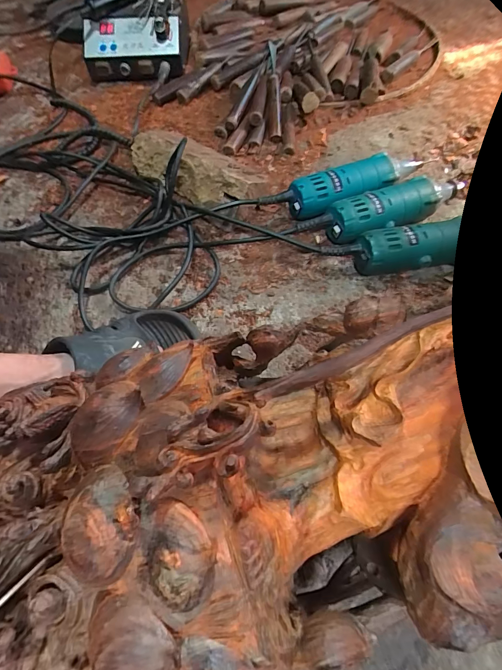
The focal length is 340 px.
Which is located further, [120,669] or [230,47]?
[230,47]

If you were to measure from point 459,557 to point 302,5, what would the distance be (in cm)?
102.5

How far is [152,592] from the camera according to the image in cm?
14.0

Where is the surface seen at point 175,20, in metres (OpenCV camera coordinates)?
(-0.136, -0.569, 0.624)

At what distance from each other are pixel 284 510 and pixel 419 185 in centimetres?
45.2

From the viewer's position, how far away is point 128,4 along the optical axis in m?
0.625

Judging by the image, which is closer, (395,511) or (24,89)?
(395,511)

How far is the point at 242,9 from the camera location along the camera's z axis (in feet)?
2.490

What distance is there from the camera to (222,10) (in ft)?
2.459

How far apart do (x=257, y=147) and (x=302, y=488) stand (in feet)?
1.740

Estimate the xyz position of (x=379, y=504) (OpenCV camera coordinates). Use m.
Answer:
(0.062, 0.083, 0.168)

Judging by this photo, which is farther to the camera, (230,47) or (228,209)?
(230,47)

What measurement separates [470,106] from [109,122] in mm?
651

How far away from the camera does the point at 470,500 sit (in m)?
0.149

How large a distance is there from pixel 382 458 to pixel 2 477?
0.199 metres

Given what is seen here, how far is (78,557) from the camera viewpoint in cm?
13.8

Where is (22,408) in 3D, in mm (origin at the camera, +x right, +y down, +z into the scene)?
(-133, 43, 201)

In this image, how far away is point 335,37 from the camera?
0.726m

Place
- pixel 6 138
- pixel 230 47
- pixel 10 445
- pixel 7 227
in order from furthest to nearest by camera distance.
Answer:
pixel 230 47
pixel 6 138
pixel 7 227
pixel 10 445

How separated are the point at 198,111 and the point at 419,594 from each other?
0.706 meters

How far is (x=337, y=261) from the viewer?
0.451m

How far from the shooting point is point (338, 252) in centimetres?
41.7

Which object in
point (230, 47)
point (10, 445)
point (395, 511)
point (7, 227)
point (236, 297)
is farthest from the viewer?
point (230, 47)
